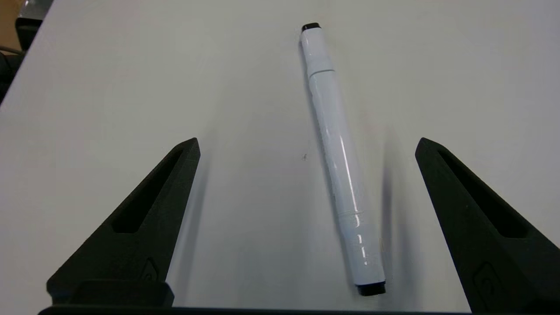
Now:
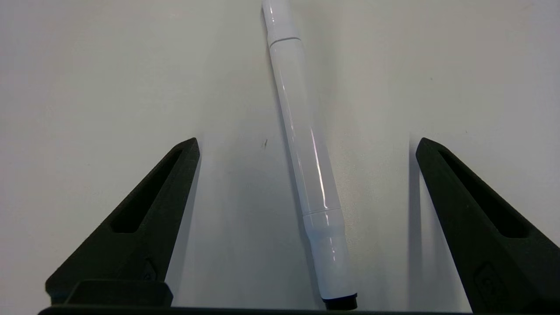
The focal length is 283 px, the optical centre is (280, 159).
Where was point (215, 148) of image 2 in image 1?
[260, 159]
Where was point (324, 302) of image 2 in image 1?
[357, 287]
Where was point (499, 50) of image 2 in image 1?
[501, 79]
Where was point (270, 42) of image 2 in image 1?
[309, 73]
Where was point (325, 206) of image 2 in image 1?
[356, 209]
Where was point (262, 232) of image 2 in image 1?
[301, 232]
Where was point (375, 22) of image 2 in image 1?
[393, 53]
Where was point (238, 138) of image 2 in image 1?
[279, 151]
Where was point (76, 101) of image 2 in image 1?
[142, 117]
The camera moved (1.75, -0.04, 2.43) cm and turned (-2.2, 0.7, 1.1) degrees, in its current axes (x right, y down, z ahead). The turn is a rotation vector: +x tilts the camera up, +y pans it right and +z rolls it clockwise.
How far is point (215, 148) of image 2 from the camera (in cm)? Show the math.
Same point in image 1: (260, 159)
Lens distortion: small
Corrected for the turn = (260, 159) rotated by (2.2, -0.7, -1.1) degrees = (256, 149)
Disparity in x = 256 - 215 = 41 px
Pixels from centre = 256 - 280 = -24 px
Depth = (focal length × move right - pixels from centre × move ahead) / disparity = (283 × 1.75 - (-24) × 2.43) / 41 = (495.25 - (-58.32)) / 41 = 553.57 / 41 = 13.5 cm
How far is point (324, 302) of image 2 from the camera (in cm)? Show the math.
Same point in image 1: (357, 287)
Lens distortion: small
Corrected for the turn = (357, 287) rotated by (2.2, -0.7, -1.1) degrees = (354, 272)
Disparity in x = 354 - 324 = 30 px
Pixels from centre = 354 - 280 = 74 px
Depth = (focal length × move right - pixels from centre × move ahead) / disparity = (283 × 1.75 - 74 × 2.43) / 30 = (495.25 - 179.82) / 30 = 315.43 / 30 = 10.5 cm
